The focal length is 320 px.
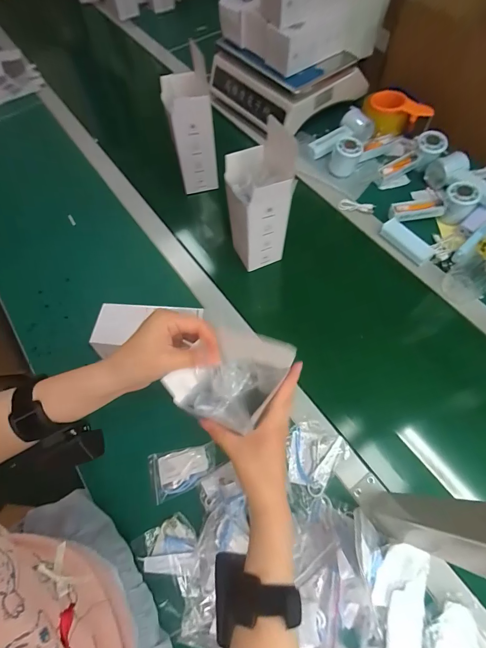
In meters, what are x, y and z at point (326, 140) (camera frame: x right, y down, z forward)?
(0.186, -0.410, 0.720)

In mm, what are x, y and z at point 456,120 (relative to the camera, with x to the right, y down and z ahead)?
(865, -825, 1305)

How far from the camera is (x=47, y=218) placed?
1.065 metres

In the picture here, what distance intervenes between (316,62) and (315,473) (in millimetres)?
830

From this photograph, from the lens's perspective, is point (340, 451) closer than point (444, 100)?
Yes

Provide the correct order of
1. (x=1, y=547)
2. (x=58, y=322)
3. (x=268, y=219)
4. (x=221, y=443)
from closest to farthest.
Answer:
(x=1, y=547) < (x=221, y=443) < (x=268, y=219) < (x=58, y=322)

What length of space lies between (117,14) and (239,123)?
0.757 m

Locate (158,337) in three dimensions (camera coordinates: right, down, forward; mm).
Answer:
(-76, 12, 293)

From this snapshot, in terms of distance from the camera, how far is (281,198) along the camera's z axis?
482 mm

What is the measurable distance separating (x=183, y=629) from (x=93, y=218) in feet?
3.706

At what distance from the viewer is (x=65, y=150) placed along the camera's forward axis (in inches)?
34.39

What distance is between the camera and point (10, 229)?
1052 millimetres

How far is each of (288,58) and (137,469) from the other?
821 millimetres

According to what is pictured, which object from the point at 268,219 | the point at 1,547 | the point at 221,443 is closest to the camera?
the point at 1,547

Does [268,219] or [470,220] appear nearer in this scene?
[268,219]

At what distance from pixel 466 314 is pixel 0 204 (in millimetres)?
1263

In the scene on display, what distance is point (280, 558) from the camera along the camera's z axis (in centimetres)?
28.9

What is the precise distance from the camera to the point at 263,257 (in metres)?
0.595

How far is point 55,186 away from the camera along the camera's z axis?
38.59 inches

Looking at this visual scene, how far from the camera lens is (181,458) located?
0.464 m

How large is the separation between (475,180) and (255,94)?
19.87 inches

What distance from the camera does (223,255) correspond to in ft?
2.850

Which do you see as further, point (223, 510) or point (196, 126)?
point (196, 126)
